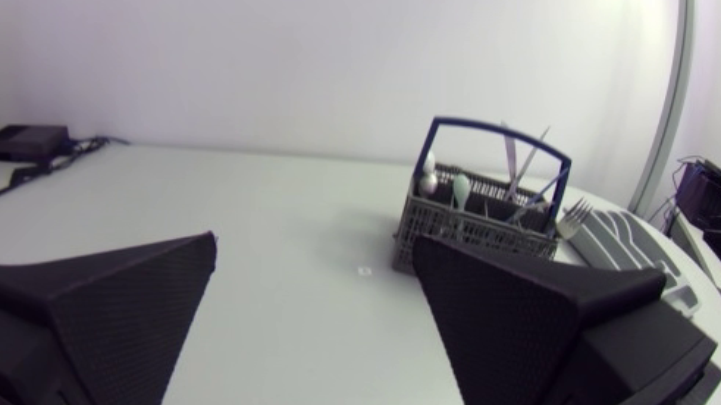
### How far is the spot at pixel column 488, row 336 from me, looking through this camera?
The camera is 7.0 centimetres from the spot at pixel column 488, row 336.

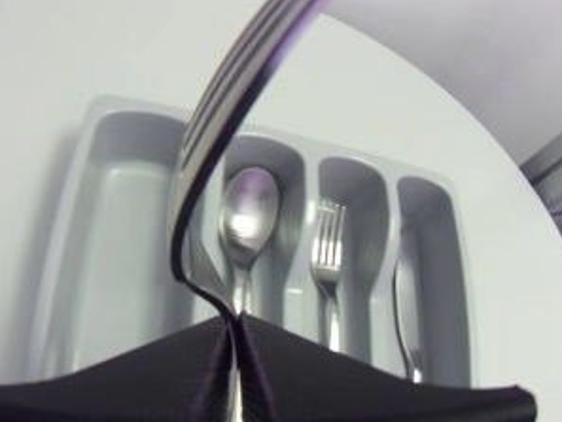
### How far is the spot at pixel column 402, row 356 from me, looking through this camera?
The camera is 30.7 centimetres from the spot at pixel column 402, row 356.

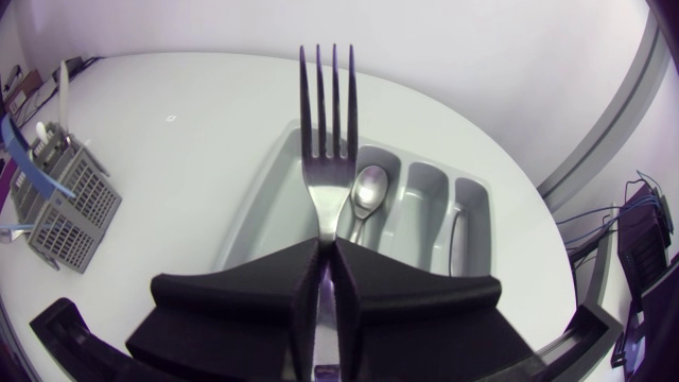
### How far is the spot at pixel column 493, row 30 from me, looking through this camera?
The camera is 34.5 centimetres from the spot at pixel column 493, row 30.

